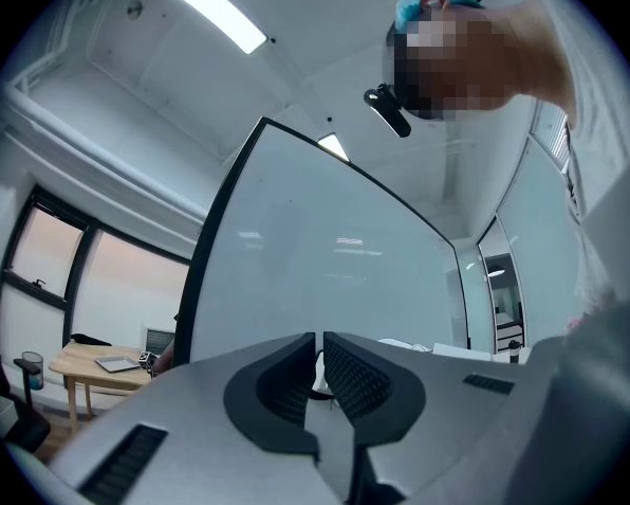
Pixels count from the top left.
distance from the surface at x=281, y=271 to the surface at x=294, y=231 (mm): 75
3D distance between the surface at x=395, y=277 and the surface at x=465, y=212 (mm): 3205
camera-to-surface at x=454, y=197 distance (mm): 2485
the surface at x=310, y=190 to the surface at x=414, y=239 straight line (mm): 424
distance camera to the surface at x=414, y=239 (mm): 516
the surface at x=465, y=212 vs the surface at x=395, y=277 nearer camera: surface at x=395, y=277
depth of the surface at x=294, y=231 (mm): 271
the surface at x=281, y=271 camera range (mm): 238
